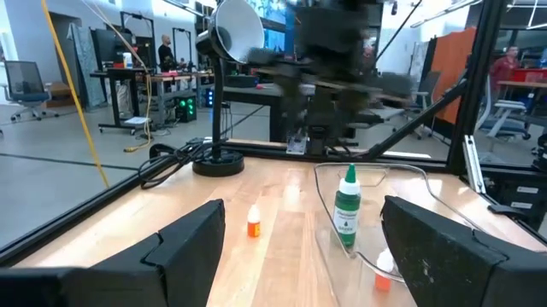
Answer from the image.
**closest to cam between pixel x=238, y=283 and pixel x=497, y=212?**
pixel x=238, y=283

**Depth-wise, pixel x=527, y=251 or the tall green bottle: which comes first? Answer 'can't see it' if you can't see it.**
pixel x=527, y=251

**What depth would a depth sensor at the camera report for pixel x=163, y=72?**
approx. 467.1 cm

